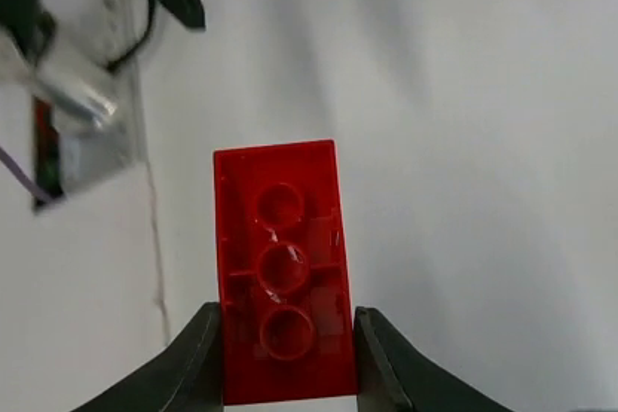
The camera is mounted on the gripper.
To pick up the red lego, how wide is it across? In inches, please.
1.2 inches
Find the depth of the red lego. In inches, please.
5.7 inches
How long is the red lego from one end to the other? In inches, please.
2.5 inches
